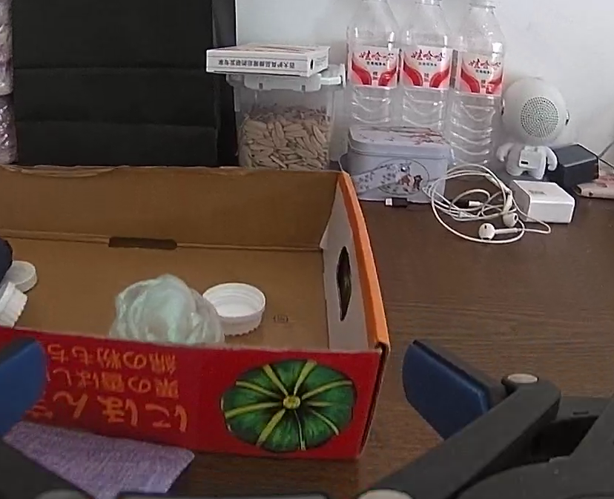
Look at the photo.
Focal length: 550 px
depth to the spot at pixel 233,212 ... 43.7 centimeters
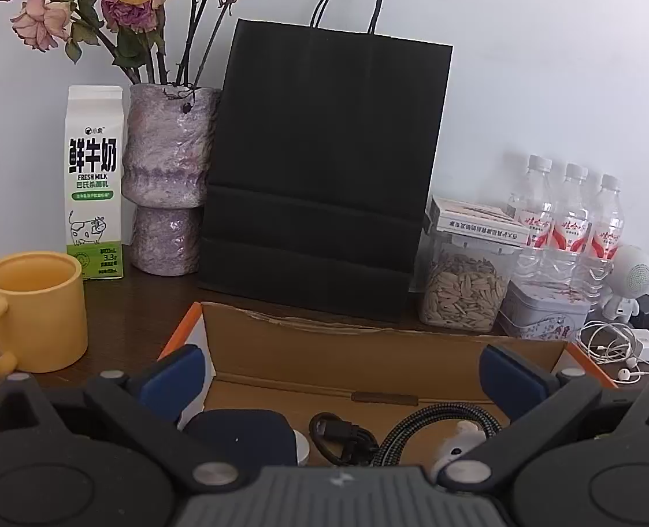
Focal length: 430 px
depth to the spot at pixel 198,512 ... 5.1 centimeters
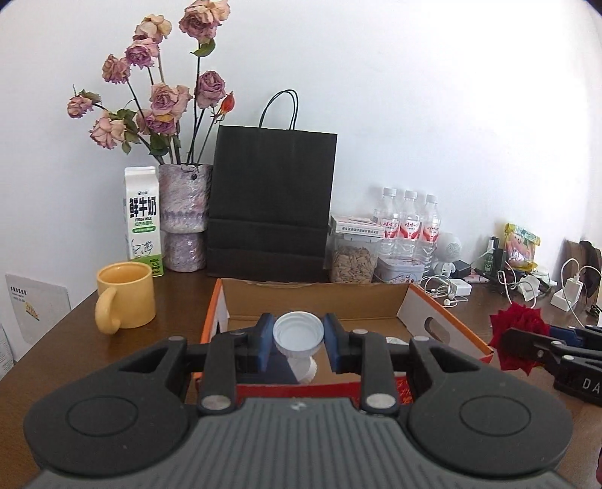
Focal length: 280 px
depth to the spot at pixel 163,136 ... 49.3 centimeters
